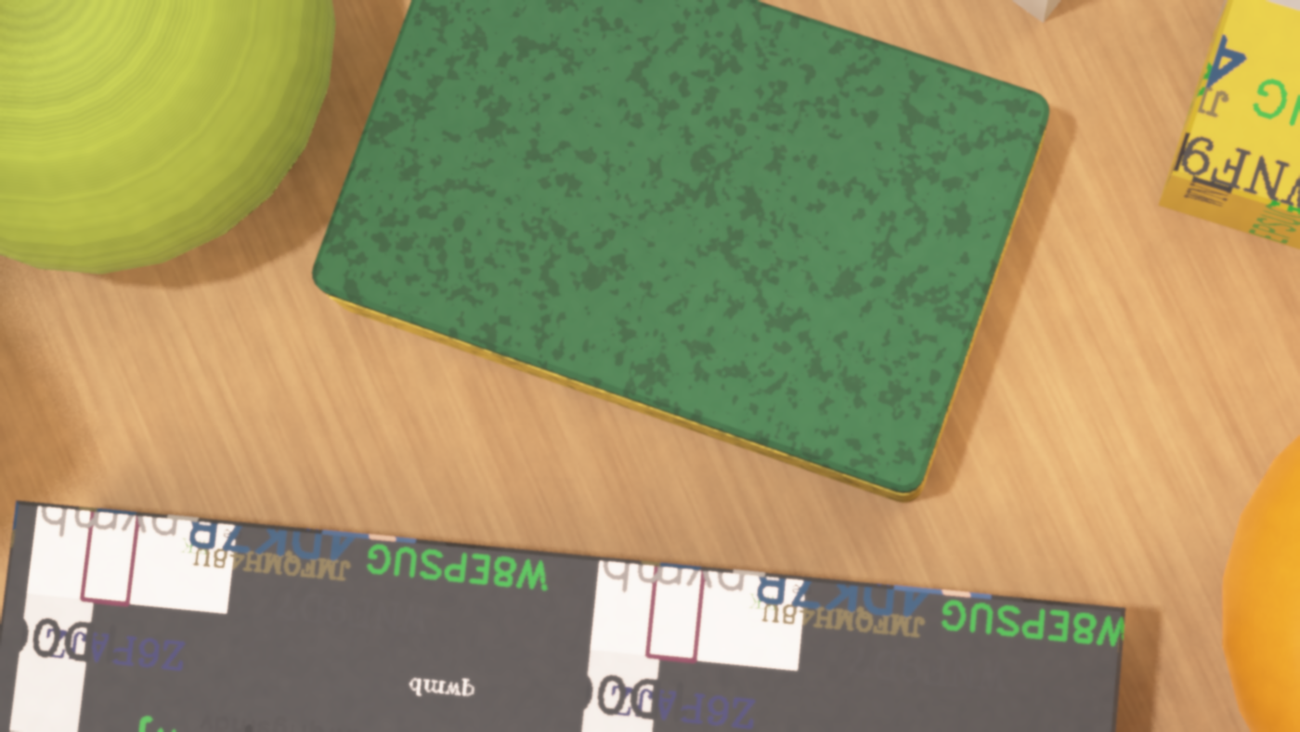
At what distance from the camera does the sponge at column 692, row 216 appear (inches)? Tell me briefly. The camera is 20.3in from the sponge at column 692, row 216.
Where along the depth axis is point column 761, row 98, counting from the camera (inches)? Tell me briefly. 20.3in, roughly.
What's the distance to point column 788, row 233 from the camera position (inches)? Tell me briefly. Roughly 20.2in from the viewpoint.
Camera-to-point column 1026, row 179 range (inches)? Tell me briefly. Somewhere near 20.1in.
